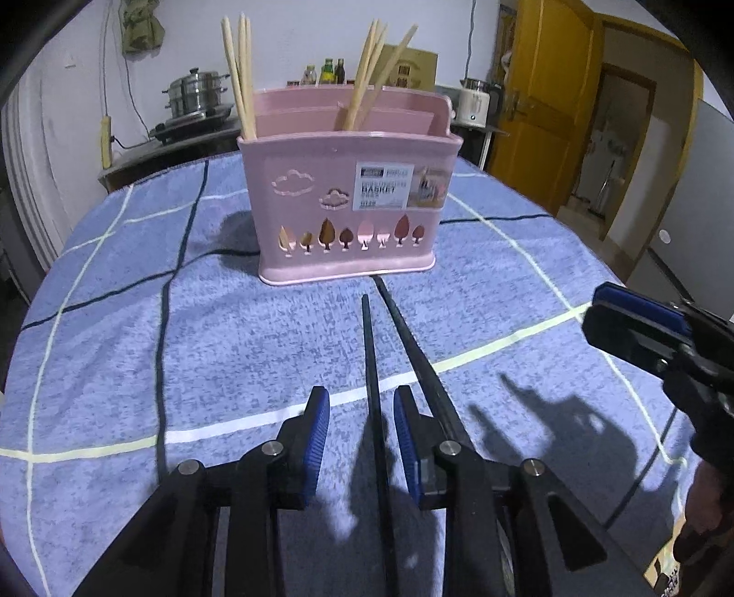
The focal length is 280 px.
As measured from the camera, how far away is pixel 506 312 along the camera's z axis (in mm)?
201

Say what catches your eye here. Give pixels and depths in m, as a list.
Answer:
- blue checked tablecloth (137, 331): 0.158 m
- pink basket (348, 202): 0.173 m

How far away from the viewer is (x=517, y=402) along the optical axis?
0.151 meters

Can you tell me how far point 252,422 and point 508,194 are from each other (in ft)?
1.530

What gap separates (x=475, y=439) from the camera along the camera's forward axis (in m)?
0.136

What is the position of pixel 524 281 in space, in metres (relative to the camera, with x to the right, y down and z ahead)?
(0.148, -0.037, 0.229)

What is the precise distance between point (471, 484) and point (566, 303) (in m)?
0.233

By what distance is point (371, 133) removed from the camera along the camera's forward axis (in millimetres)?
138

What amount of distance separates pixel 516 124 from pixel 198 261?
159.1 centimetres

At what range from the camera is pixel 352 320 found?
184 mm

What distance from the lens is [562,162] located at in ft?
4.226

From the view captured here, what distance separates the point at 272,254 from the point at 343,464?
146 millimetres

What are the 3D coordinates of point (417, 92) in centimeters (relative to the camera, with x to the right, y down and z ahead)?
(4.7, -20.2, 18.6)

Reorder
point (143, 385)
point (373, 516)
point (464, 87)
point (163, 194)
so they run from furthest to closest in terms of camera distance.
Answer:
point (464, 87) > point (163, 194) > point (143, 385) > point (373, 516)

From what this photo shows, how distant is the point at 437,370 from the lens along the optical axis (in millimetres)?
164

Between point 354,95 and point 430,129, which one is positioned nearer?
point 354,95

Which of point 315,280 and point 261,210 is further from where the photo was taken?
point 315,280

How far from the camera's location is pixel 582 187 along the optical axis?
94.86 inches
